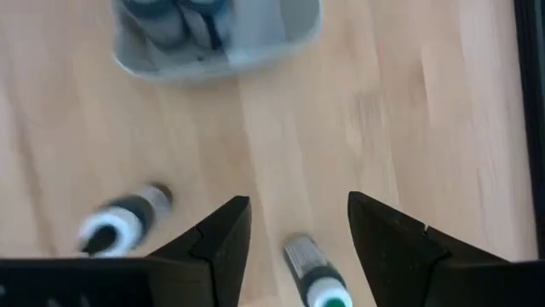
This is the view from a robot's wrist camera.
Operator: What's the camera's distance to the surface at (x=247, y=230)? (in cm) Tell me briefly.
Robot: Measured from the camera, the surface at (x=247, y=230) is 9.2 centimeters away.
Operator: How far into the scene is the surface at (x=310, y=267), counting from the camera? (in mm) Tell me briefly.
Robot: Measured from the camera, the surface at (x=310, y=267) is 212 millimeters away.
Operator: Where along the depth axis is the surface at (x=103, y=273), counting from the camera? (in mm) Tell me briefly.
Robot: The z-distance from the camera to the surface at (x=103, y=273) is 34 millimeters.
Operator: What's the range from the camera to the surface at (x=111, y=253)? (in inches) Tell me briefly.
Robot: The estimated depth of the surface at (x=111, y=253) from the camera is 6.1 inches.
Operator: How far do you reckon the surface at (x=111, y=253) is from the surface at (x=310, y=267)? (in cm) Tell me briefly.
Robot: The 3D distance between the surface at (x=111, y=253) and the surface at (x=310, y=267) comes to 13.6 centimeters.
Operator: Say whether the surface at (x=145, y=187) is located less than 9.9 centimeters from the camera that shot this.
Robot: No
